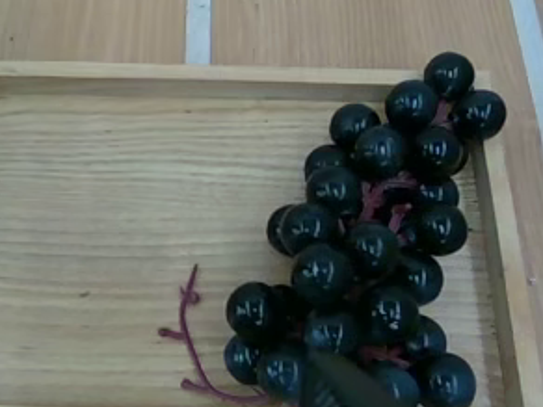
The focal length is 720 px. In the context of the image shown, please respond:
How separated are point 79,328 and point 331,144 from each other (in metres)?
0.135

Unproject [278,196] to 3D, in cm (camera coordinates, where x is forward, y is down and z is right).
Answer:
(31.3, -0.3, 0.2)

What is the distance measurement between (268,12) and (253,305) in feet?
0.566

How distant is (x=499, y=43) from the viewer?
0.365m

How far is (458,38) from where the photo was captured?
365 mm

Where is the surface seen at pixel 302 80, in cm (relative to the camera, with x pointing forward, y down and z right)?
(32.1, -5.4, 1.3)

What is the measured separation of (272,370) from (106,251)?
91 millimetres

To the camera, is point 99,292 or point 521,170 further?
point 521,170

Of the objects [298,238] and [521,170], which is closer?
[298,238]

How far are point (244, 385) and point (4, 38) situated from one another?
20.8 cm

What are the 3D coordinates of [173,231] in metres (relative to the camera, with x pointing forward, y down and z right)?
(0.302, 0.012, -0.042)

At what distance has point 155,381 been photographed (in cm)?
27.6

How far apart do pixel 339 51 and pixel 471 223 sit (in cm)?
10.7

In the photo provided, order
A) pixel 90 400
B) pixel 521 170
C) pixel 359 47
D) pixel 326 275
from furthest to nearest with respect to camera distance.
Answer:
pixel 359 47
pixel 521 170
pixel 90 400
pixel 326 275

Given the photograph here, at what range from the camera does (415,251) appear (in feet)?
0.911

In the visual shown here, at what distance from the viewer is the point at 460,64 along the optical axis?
1.004 feet

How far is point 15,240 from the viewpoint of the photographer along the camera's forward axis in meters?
0.295

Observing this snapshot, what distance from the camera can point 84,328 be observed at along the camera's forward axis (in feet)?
0.924

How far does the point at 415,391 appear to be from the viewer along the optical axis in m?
0.240

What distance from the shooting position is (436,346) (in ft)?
0.843

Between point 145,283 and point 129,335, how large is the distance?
0.022 meters

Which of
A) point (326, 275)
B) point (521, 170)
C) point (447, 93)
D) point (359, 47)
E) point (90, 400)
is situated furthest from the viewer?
point (359, 47)
